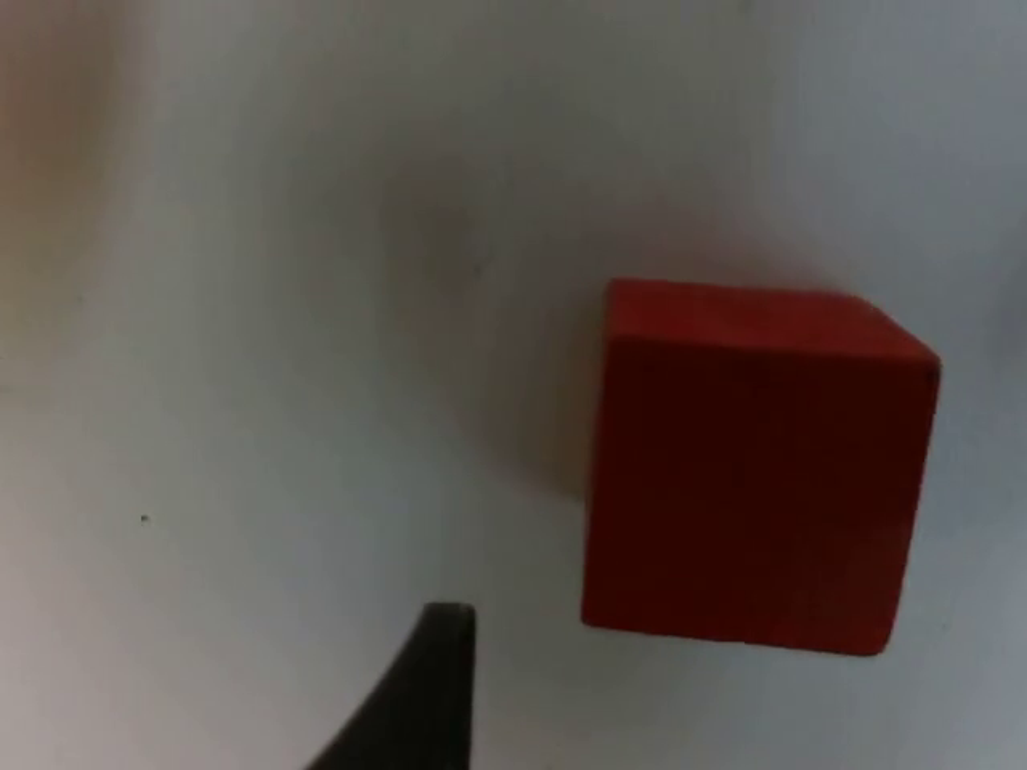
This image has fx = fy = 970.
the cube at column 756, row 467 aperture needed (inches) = 2.0
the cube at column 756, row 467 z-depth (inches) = 6.0
